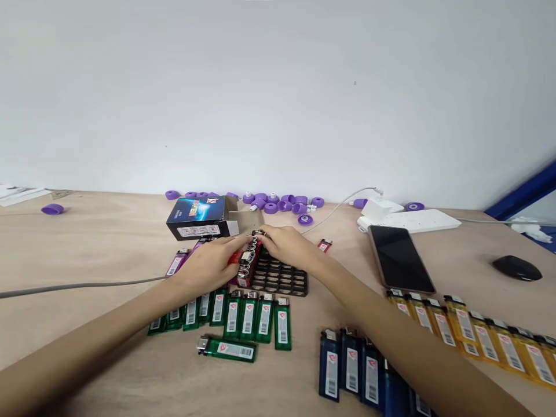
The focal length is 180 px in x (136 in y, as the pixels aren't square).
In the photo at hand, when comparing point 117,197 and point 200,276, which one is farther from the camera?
point 117,197

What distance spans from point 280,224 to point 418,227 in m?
0.327

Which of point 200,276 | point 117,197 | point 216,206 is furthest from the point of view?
point 117,197

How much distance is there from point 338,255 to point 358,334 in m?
0.168

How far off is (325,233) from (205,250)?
11.93 inches

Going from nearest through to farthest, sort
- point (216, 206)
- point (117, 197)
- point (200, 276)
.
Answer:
point (200, 276) → point (216, 206) → point (117, 197)

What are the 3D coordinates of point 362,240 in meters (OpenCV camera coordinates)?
(0.195, 0.100, 0.446)

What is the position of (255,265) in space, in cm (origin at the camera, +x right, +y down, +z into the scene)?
(-4.6, 15.0, 35.4)

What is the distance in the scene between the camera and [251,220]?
18.96 inches

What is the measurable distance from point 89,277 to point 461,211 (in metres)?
0.967

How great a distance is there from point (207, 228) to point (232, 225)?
0.057 m

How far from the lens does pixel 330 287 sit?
0.255 metres

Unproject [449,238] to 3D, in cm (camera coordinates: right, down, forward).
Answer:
(39.8, 9.3, 47.2)

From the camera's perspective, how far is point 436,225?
0.485m

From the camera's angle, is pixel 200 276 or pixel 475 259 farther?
pixel 475 259

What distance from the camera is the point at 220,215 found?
0.376 m

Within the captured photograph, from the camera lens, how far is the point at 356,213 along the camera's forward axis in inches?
21.39

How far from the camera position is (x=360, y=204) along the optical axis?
55.0 centimetres

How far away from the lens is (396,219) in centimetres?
49.0

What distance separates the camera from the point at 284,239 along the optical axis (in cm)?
30.1

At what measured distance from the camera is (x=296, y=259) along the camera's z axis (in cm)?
28.3

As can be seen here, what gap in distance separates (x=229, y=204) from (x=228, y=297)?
29.4 cm
